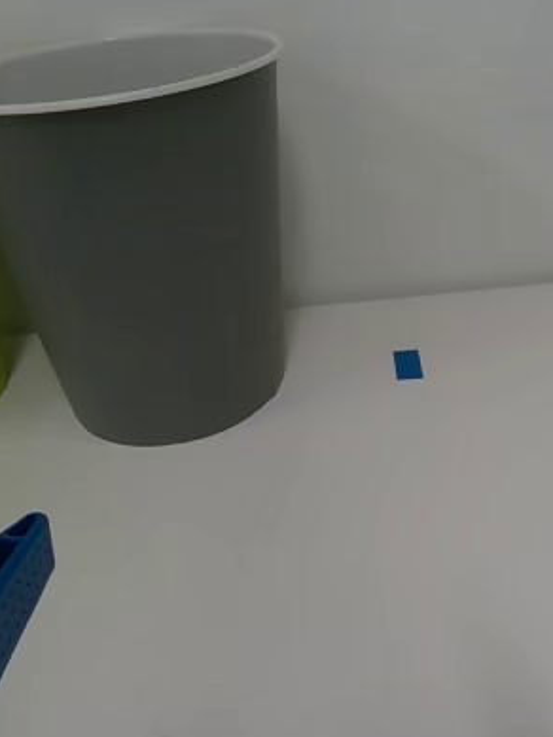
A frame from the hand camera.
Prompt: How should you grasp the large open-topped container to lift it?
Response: Pinch the rim from above.

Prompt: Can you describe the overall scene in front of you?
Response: A large, tapered container with an open top stands on a pale surface near a plain wall. A small flat rectangle lies to its right, and part of another object shows at the left edge. A perforated gripper finger pokes in at the lower left.

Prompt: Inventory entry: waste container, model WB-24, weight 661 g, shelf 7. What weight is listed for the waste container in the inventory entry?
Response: 661 g

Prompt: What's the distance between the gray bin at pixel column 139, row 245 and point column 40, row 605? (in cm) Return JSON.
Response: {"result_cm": 20.4}

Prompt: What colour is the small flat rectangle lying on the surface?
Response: Blue.

